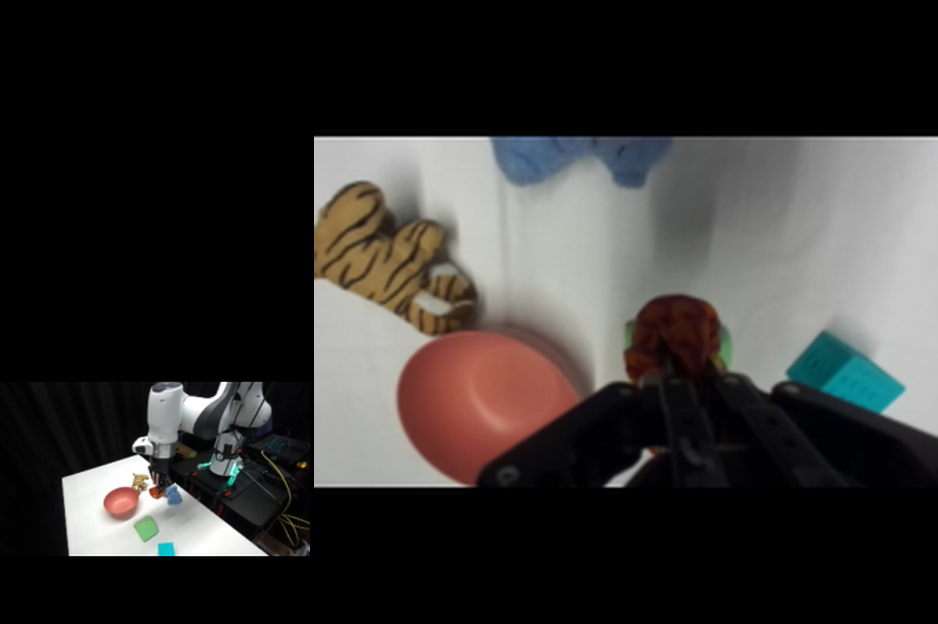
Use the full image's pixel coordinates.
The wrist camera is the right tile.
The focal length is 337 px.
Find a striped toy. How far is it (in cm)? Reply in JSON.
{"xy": [390, 260], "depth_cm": 26.2}
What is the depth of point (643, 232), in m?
0.296
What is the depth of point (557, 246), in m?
0.307
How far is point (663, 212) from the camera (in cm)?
29.0
